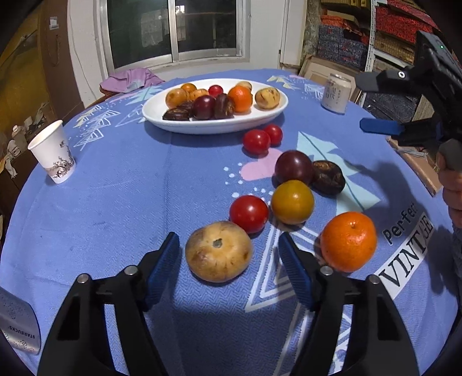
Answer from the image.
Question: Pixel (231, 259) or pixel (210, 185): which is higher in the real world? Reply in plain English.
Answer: Of pixel (231, 259) and pixel (210, 185), pixel (231, 259) is higher.

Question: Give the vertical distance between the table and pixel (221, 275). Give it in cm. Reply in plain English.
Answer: Relative to the table, the height of pixel (221, 275) is 2.3 cm.

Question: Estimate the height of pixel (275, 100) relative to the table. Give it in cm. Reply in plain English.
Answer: Measured up from the table, pixel (275, 100) is at 3.3 cm.

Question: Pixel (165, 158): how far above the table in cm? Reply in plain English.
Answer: Pixel (165, 158) is 0.0 cm above the table.

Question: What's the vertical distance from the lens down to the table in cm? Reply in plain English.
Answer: The lens's height over the table is 13.1 cm.

